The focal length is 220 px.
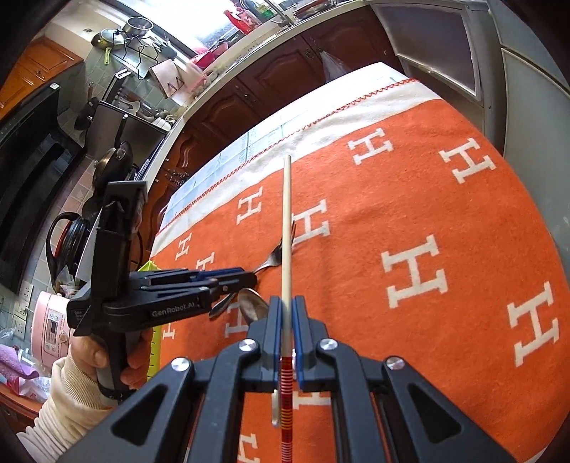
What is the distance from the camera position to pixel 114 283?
0.376 feet

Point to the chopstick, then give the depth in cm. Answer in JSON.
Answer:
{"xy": [287, 228], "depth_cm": 13.9}

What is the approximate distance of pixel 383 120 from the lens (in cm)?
21.2

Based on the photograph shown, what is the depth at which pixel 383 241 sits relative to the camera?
0.16m

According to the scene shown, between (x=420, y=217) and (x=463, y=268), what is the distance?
0.177 ft

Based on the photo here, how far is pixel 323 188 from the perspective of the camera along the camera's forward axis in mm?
224

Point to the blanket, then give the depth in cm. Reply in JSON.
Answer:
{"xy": [428, 214], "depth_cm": 14.6}

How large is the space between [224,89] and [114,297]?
3.479ft

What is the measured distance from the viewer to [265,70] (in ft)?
2.47

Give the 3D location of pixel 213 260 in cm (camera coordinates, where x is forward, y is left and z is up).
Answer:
(29.3, 10.1, -2.1)

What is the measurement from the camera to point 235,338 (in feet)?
0.69

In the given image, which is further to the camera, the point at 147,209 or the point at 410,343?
the point at 147,209

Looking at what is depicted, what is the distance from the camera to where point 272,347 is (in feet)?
0.26

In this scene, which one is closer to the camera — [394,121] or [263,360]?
[263,360]

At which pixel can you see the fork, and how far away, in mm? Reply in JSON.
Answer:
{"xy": [273, 260], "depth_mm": 223}

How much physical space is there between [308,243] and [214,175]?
31.8cm

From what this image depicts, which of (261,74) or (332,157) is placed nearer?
(332,157)

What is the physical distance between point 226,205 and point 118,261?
0.23 m

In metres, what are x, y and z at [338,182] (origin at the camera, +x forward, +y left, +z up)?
(0.216, -0.055, 0.066)

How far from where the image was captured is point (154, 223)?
2.068 feet
